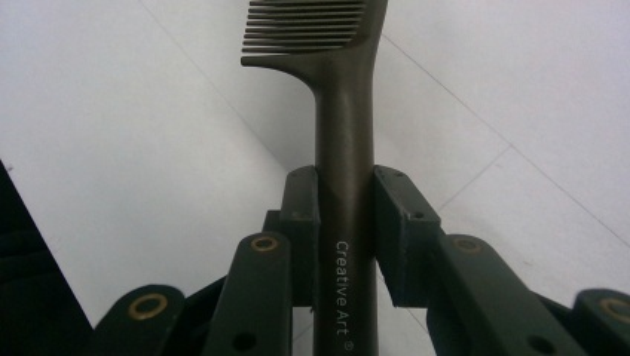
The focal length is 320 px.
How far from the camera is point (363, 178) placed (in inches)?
3.48

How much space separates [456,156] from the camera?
0.158 m

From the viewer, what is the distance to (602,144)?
157 mm

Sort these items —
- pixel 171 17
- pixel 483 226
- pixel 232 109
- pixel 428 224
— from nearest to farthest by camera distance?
pixel 428 224
pixel 483 226
pixel 232 109
pixel 171 17

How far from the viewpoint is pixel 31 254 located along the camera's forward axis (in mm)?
153

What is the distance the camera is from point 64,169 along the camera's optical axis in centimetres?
16.3

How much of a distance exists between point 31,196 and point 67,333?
70 mm

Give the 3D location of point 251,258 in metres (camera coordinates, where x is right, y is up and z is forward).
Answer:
(-0.012, -0.016, 0.064)

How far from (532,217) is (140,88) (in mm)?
210

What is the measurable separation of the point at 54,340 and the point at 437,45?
234mm

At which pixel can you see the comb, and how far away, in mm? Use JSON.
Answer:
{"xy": [342, 156], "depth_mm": 87}

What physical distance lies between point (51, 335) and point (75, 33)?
16.6cm

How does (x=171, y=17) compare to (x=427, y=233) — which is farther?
(x=171, y=17)

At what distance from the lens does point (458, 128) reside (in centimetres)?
16.3

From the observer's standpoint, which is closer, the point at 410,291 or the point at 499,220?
the point at 410,291

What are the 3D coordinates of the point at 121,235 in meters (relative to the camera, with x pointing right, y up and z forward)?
(-0.091, -0.027, 0.152)

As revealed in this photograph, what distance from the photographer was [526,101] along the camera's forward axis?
166 millimetres

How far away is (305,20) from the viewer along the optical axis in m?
0.094
